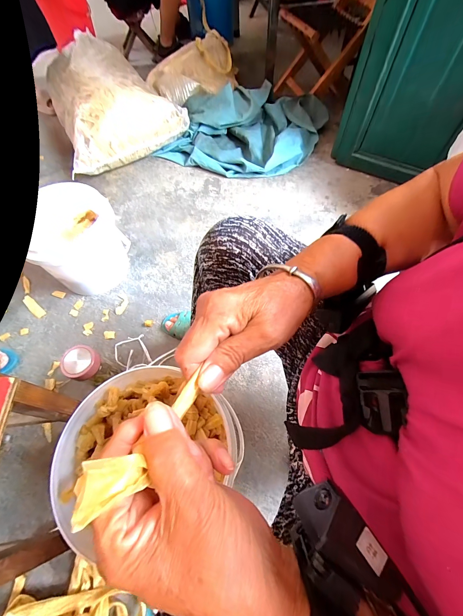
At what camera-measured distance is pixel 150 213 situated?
0.999 m

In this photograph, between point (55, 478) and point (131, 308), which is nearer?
point (55, 478)

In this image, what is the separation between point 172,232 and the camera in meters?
0.948

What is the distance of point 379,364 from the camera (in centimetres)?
23.9

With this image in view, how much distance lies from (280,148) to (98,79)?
69.0 cm

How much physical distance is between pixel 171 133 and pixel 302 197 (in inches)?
23.23

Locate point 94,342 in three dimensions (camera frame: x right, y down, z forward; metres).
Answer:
(-0.381, 0.097, 0.749)

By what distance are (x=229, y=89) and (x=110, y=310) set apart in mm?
985

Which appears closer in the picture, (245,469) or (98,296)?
(245,469)

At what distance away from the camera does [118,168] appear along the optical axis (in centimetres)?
107.9

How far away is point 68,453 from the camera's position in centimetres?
42.0

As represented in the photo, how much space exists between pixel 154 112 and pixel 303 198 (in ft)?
2.117

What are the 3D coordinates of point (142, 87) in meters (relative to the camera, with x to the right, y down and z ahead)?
(-0.331, -0.818, 1.000)

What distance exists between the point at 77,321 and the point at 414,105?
1.251 metres

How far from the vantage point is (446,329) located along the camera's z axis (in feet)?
0.524

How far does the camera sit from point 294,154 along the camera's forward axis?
1.082 m

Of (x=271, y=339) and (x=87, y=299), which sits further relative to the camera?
(x=87, y=299)

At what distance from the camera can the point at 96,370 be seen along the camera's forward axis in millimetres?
562

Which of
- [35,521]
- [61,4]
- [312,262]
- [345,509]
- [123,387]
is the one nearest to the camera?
[345,509]

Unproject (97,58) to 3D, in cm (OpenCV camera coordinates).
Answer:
(-52.1, -97.0, 104.4)

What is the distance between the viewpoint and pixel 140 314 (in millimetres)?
796

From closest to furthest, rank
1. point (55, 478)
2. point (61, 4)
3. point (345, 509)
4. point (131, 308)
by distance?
1. point (345, 509)
2. point (55, 478)
3. point (131, 308)
4. point (61, 4)

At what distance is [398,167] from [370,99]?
0.253 meters
